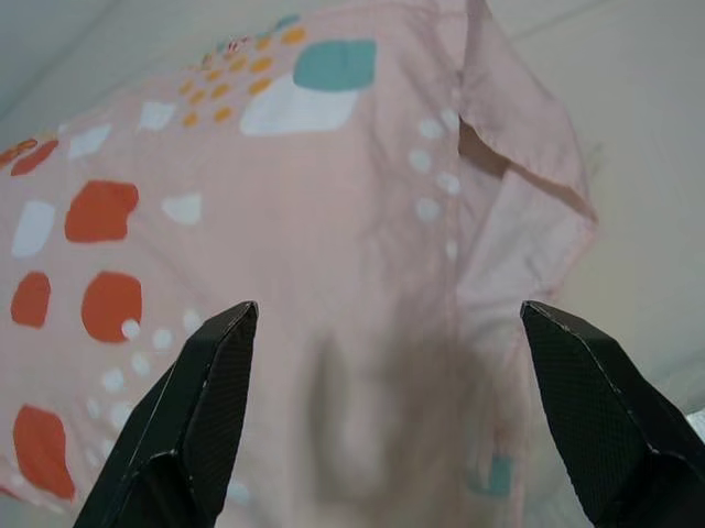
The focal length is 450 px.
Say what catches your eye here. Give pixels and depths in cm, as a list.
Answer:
- pillow [274,221]: 22.6 cm

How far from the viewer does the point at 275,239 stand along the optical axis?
0.737ft

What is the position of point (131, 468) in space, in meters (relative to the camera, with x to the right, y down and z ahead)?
(-0.032, 0.031, 0.065)

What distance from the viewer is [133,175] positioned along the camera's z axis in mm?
259

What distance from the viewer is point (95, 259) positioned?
25.8cm

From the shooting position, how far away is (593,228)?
333 mm

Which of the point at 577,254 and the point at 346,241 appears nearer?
the point at 346,241

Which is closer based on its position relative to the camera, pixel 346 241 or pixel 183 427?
pixel 183 427

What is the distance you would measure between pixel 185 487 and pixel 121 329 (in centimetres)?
19.8

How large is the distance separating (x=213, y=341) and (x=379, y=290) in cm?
14.1

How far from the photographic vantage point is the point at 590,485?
8.1 cm

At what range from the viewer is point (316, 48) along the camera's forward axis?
0.830 ft

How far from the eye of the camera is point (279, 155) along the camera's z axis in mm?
232

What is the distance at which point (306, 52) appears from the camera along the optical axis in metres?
0.25

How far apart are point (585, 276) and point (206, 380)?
329 millimetres

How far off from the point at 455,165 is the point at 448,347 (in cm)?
10.5

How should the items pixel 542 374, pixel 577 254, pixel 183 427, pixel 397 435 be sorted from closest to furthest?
pixel 183 427 < pixel 542 374 < pixel 397 435 < pixel 577 254

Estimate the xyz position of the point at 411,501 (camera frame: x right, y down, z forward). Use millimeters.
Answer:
(27, 113, 207)
